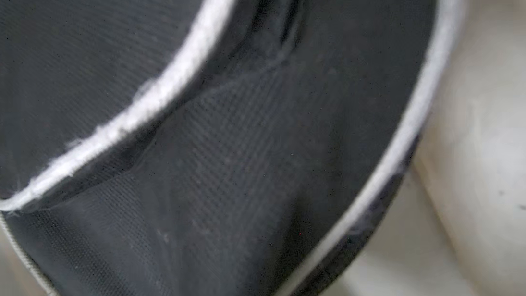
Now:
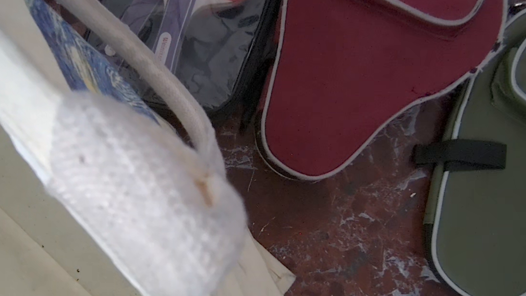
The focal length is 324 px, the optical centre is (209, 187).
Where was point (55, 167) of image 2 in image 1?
moved
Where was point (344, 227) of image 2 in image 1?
out of view
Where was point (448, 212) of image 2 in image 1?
out of view
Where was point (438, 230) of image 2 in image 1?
out of view
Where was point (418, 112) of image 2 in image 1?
out of view
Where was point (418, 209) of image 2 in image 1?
out of view
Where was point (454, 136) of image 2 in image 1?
out of view
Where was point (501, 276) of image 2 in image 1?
out of view
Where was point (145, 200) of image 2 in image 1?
moved
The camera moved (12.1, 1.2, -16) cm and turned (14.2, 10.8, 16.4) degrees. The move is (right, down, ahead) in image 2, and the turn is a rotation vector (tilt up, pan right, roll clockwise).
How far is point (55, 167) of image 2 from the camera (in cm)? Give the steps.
Same point in image 1: it moved, so can't triangulate
Depth by eye ≈ 6.6 cm
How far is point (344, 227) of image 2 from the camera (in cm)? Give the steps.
Same point in image 1: out of view, so can't triangulate
Depth by eye ≈ 31.5 cm
